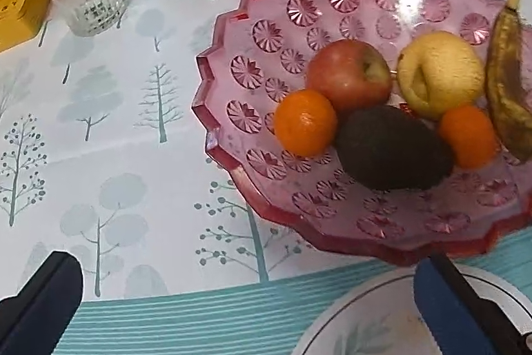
Not the length, the width: how wide is the dark avocado @ x=387, y=147? No need to be exact. Reply in plain English.
Answer:
It's about 0.05 meters across.
Give me the depth of the yellow pear @ x=440, y=75. No need to be exact. Reply in plain English.
Answer:
Approximately 0.25 meters.
